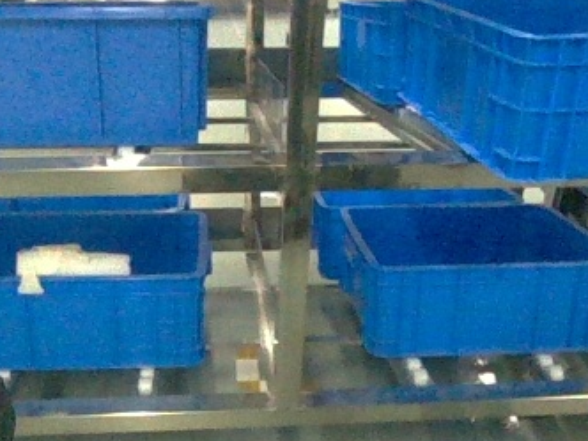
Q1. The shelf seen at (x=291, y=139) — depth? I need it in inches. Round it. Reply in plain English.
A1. The shelf seen at (x=291, y=139) has a depth from the camera of 34 in.

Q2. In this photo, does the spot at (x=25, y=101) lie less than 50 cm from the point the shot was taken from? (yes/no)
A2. No

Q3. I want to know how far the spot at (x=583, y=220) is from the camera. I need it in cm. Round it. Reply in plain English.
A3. The distance from the camera to the spot at (x=583, y=220) is 180 cm.

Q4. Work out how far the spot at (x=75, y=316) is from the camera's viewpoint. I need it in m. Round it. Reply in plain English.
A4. The spot at (x=75, y=316) is at a depth of 1.11 m.

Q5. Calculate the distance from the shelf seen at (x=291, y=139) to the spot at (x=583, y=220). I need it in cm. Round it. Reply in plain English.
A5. A straight line from the shelf seen at (x=291, y=139) to the spot at (x=583, y=220) would be 118 cm long.

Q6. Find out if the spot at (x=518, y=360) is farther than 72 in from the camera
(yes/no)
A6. No

